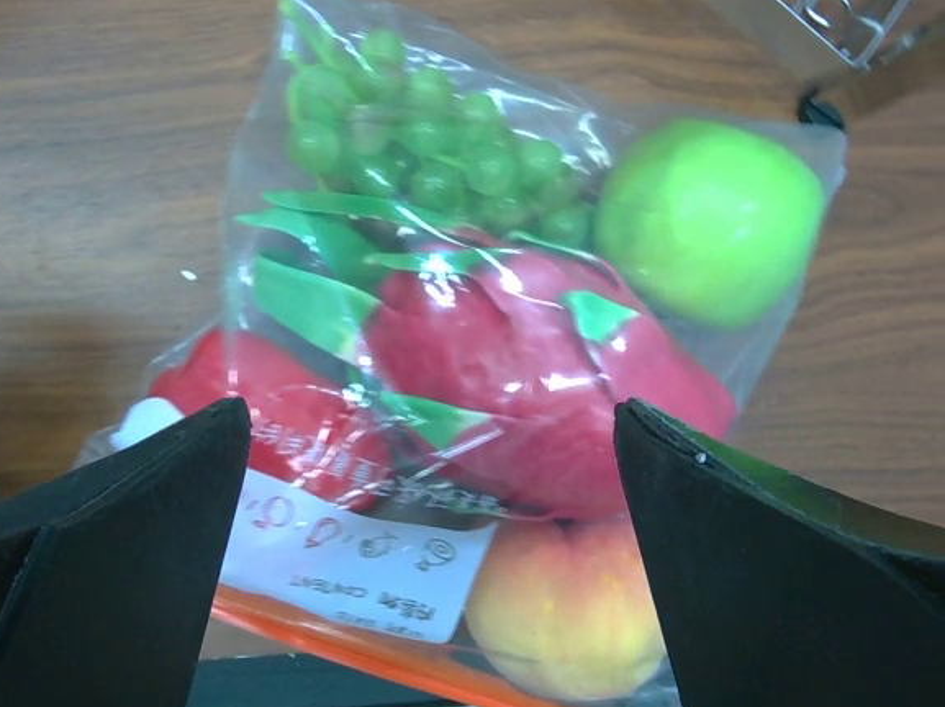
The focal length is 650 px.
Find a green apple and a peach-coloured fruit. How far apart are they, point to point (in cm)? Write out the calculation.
Green apple: at (709, 211), depth ≈ 22.3 cm
Peach-coloured fruit: at (560, 616), depth ≈ 20.7 cm
Gap in the image plane ≈ 14.5 cm
Depth gap = 22.3 - 20.7 = 1.6 cm
Distance = √(gap in the image plane² + depth gap²) = √(14.5² + 1.6²) = 14.6 cm
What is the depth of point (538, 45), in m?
0.285
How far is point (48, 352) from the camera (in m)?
0.265
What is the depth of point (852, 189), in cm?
29.6
